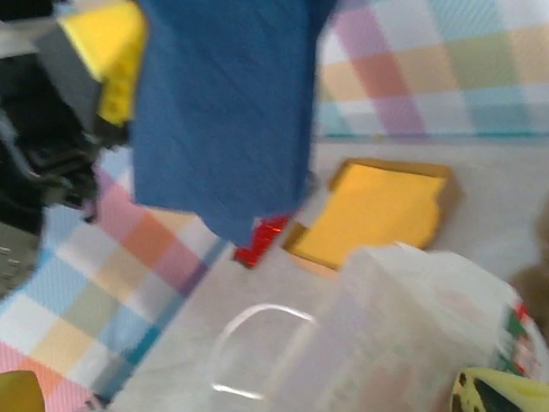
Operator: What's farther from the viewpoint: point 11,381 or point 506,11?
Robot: Point 506,11
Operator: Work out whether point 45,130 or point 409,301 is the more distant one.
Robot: Point 409,301
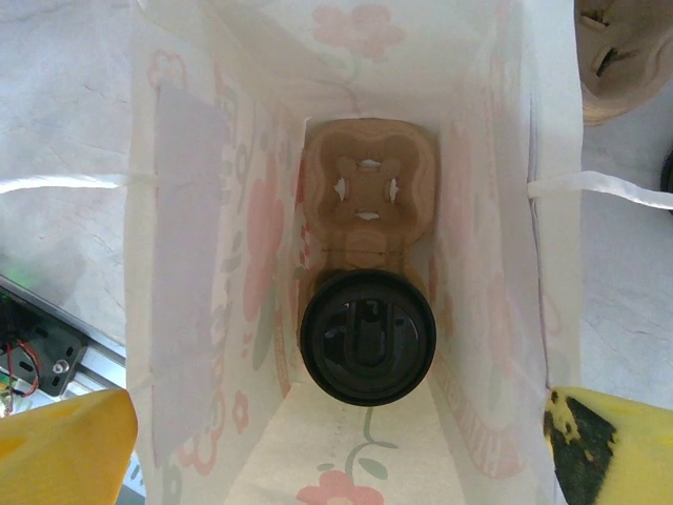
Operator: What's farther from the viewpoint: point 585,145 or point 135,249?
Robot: Point 585,145
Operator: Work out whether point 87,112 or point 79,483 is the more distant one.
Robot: Point 87,112
